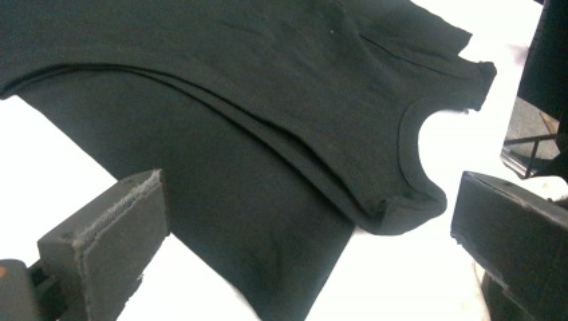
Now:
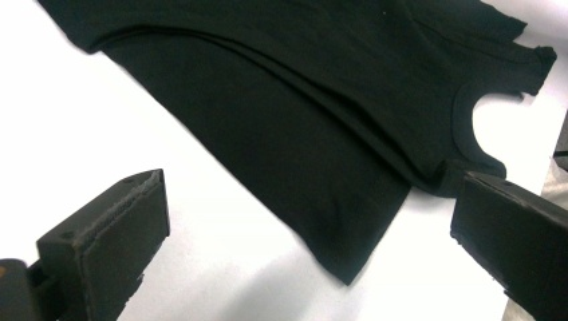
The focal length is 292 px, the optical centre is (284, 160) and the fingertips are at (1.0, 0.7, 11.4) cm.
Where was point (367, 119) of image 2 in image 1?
[311, 154]
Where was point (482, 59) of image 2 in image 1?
[429, 76]
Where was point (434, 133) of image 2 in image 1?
[380, 161]
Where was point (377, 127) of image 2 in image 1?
[320, 163]
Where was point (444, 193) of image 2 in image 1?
[386, 232]
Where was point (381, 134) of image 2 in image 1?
[325, 169]
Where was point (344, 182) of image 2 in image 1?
[286, 226]
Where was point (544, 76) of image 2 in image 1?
[486, 92]
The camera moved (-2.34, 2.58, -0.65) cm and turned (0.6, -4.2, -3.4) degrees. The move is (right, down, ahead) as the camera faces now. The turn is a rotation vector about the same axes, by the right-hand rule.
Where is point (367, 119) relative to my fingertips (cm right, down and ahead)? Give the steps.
Same point in image 1: (311, 154)
Lens distortion: small
Corrected for the turn = (311, 154) rotated by (-0.6, 4.2, 3.4) degrees = (333, 159)
Shift in y = 159 − 119 = 40 px
Pixels from centre = 159 − 160 = -1 px
Depth = (focal length × move down − pixels from centre × move ahead) / shift = (292 × 2.58 − (-1) × (-0.65)) / 40 = (753.36 − 0.65) / 40 = 752.71 / 40 = 18.8 cm
Right of the camera = (x − centre x) × depth / focal length = (367 − 284) × 18.8 / 292 = 5.3 cm
Down from the camera = (y − centre y) × depth / focal length = (119 − 160) × 18.8 / 292 = -2.6 cm
Offset = (right, down, depth) − fingertips = (5.3, -2.6, 18.8) − (1.0, 0.7, 11.4) = (4.3, -3.3, 7.4) cm
If I closed now, would that point be between the fingertips? no
